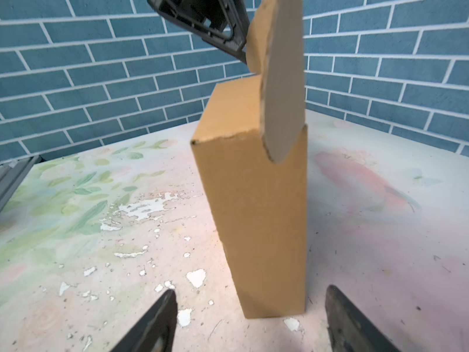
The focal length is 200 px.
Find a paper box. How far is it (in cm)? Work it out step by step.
Location: (250, 138)
Edge pixels: (195, 159), (306, 159)
Span in pixels = 306 - 195 = 111 px
Real span ≈ 5.1 cm
Distance from the camera = focal length · real span / span in pixels = 200 · 5.1 / 111 = 9.2 cm
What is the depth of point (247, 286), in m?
0.14
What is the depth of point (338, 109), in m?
0.56
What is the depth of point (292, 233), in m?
0.12
